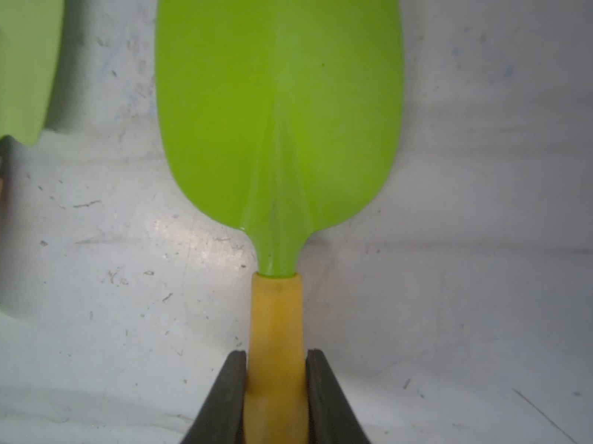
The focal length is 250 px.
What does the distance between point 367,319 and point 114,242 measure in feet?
0.35

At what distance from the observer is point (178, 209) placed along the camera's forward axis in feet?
0.31

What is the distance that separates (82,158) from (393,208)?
0.393 ft

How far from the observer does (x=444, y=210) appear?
8.9 centimetres

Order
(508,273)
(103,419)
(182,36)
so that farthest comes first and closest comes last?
(103,419)
(508,273)
(182,36)

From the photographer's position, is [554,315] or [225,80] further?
[554,315]

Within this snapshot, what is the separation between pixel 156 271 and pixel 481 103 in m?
0.13

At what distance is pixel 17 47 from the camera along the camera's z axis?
83 millimetres

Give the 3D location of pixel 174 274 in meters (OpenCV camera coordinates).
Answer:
(-0.052, 0.021, 0.101)

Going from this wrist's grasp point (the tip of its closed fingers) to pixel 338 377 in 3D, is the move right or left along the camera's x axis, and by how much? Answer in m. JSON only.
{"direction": "right", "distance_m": 0.025}

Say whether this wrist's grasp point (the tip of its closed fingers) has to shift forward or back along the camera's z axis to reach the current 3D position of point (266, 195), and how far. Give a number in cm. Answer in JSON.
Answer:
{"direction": "back", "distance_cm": 1.7}

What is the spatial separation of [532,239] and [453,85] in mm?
54

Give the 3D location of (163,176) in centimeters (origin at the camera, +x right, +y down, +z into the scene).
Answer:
(-5.1, -1.6, 9.1)

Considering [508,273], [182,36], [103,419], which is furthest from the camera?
[103,419]

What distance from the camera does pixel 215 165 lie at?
0.08 metres

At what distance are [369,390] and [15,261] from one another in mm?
167

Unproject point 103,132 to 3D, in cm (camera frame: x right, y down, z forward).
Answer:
(-7.4, -3.2, 8.9)

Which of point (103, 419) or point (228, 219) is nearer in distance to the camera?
point (228, 219)

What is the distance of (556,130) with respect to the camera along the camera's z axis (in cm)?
8.2

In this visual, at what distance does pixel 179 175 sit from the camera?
7.8 cm

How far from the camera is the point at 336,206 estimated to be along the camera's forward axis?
0.273 feet

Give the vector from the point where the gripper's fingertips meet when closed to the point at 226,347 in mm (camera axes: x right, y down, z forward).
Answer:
(-23, 1, 12)

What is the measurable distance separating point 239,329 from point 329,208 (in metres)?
0.06

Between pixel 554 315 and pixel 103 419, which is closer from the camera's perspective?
pixel 554 315

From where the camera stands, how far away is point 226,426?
0.196 ft

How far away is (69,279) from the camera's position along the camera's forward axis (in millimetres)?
104

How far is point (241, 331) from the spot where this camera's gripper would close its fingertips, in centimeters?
2.0
